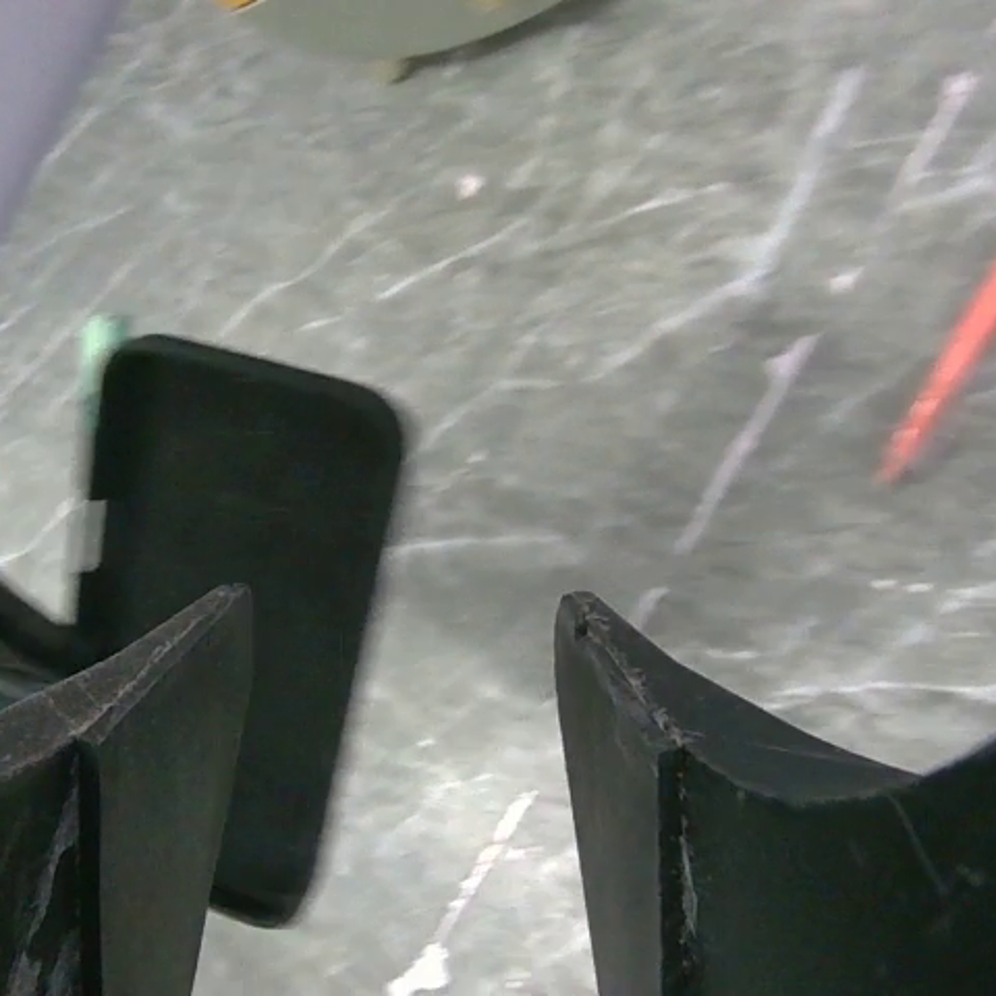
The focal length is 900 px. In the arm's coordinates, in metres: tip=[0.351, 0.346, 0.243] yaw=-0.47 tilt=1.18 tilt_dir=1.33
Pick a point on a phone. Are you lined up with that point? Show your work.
Phone: pixel (250, 561)
Going straight down, the gripper lands at: (711, 672)
Gap right in the image ≈ -0.066 m
Gap up in the image ≈ 0.019 m
Image right, in the arm's axes = (cos(yaw), sin(yaw)) = (cos(-0.47), sin(-0.47)) = (0.892, -0.453)
Image up, in the arm's axes = (-sin(yaw), cos(yaw)) = (0.453, 0.892)
Move = gap right × image right + gap up × image up = -0.066 × (0.892, -0.453) + 0.019 × (0.453, 0.892) = (-0.050, 0.047) m
Goal = tip + move = (0.351, 0.346) + (-0.050, 0.047) = (0.301, 0.393) m
Length of the move = √((-0.050)² + 0.047²) = 0.069 m
Lined up (within 0.02 m)? 0.069 ≥ 0.02, so no
